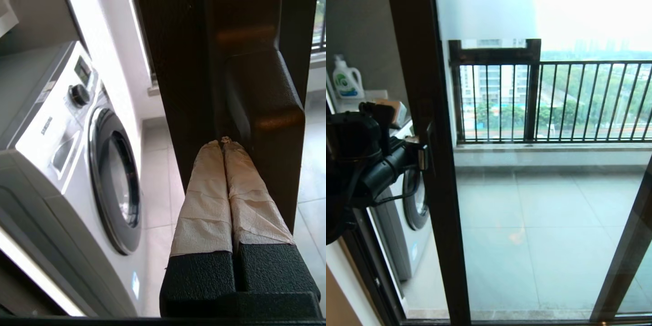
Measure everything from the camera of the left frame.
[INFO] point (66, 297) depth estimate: 595 millimetres
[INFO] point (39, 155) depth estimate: 641 millimetres
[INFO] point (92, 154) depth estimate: 809 millimetres
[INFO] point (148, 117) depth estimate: 2017 millimetres
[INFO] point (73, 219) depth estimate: 707 millimetres
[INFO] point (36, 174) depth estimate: 621 millimetres
